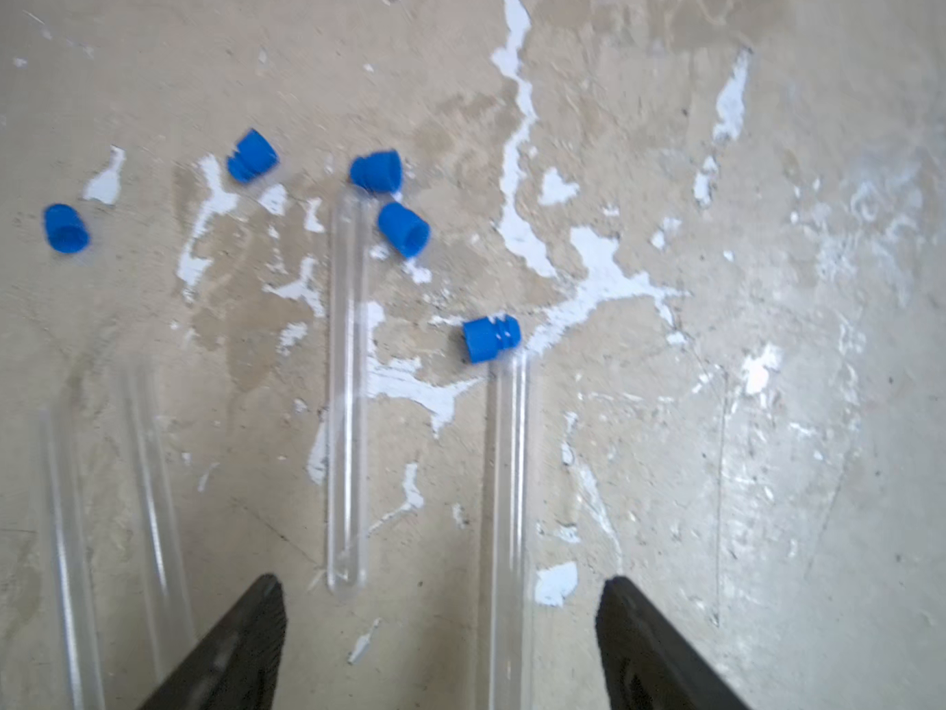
Query: Which way is the blue stopper at (255, 158) from the fingertips, left or right, and how far?
Result: 86 millimetres to the left
Query: Distance of the test tube at (351, 221) from the gripper fingertips?
Result: 156 millimetres
Query: What forward advance puts the fingertips level with the blue stopper at (255, 158)?
Result: 162 millimetres
